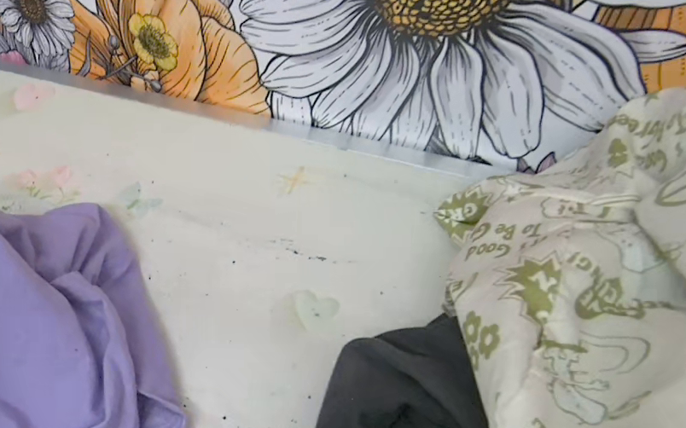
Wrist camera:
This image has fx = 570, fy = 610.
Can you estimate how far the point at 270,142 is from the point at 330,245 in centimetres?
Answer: Approximately 14 centimetres
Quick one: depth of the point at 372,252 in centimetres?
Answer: Approximately 49 centimetres
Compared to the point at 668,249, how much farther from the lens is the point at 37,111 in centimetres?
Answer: Approximately 23 centimetres
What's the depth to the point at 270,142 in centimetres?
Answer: Approximately 58 centimetres
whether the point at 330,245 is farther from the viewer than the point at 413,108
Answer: No
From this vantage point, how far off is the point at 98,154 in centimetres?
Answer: Approximately 55 centimetres
